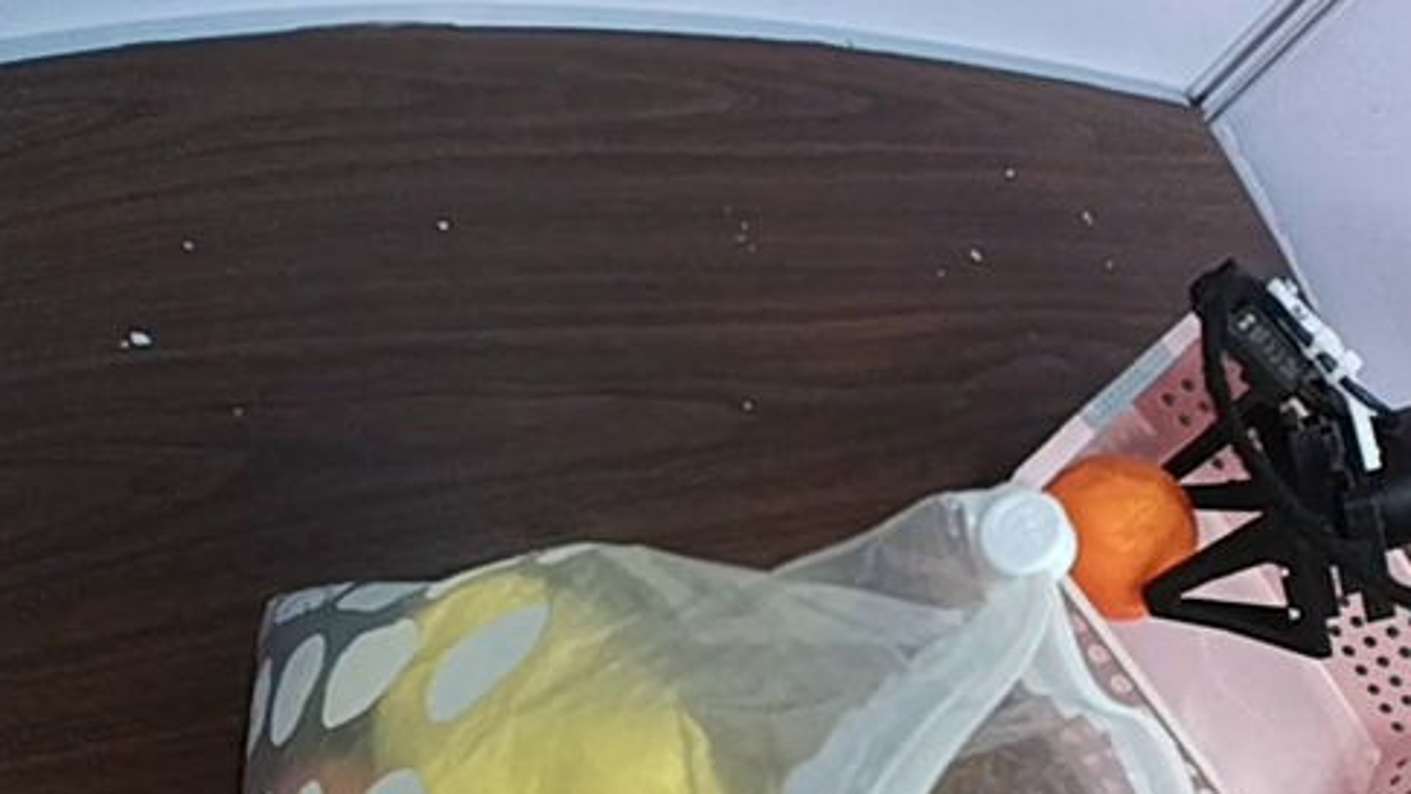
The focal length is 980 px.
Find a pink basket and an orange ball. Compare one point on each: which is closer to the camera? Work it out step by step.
Pink basket: at (1339, 775), depth ≈ 47.3 cm
Orange ball: at (1127, 507), depth ≈ 39.0 cm
Depths: 39.0 < 47.3
Closer: orange ball
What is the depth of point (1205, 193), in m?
0.658
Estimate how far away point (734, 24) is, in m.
0.523
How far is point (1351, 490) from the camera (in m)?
0.322
